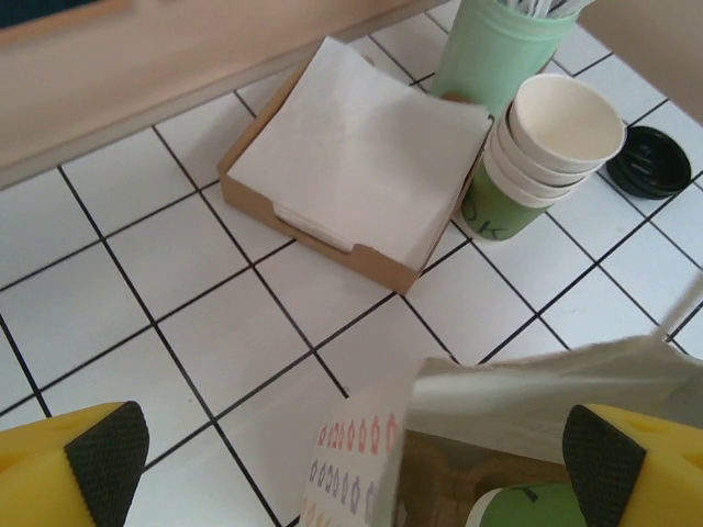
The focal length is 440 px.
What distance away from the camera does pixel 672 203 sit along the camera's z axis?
51.0cm

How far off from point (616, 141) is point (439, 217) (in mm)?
150

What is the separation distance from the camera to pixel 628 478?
74 millimetres

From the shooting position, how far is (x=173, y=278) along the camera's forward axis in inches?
15.64

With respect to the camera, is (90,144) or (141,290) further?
(90,144)

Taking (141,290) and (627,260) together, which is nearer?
(141,290)

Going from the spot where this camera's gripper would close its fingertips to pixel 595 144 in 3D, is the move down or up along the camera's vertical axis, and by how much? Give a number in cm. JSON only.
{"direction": "up", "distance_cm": 12.6}

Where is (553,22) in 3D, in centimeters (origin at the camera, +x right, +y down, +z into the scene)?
(17.7, -21.2, 37.4)

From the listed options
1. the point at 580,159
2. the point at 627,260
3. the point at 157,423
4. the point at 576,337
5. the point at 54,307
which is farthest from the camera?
the point at 627,260

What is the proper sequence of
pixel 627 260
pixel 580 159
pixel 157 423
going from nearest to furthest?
pixel 580 159, pixel 157 423, pixel 627 260

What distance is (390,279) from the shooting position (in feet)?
1.312

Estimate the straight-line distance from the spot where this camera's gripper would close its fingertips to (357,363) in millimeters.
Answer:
297

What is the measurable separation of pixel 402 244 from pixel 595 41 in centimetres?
49.2

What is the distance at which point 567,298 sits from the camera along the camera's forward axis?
17.30 inches

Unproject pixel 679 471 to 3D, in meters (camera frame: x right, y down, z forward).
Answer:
(0.050, 0.031, 0.065)

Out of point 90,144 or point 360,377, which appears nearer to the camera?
point 360,377

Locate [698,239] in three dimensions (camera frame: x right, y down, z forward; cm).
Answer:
(39.9, -3.0, 49.2)

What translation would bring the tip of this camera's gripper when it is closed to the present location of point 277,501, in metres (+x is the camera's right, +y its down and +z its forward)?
(-0.057, 0.148, 0.241)

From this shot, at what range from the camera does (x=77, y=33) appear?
1.260ft

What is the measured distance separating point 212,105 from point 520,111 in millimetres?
331

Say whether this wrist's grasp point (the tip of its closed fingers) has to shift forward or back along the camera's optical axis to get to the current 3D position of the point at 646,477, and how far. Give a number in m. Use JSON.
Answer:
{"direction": "back", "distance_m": 0.024}

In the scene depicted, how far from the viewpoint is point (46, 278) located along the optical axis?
1.255 ft

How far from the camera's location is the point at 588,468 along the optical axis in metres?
0.086

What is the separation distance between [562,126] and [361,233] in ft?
0.597

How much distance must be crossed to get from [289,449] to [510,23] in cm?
40.9

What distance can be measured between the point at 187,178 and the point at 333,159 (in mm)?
153

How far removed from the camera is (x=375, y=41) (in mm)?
562
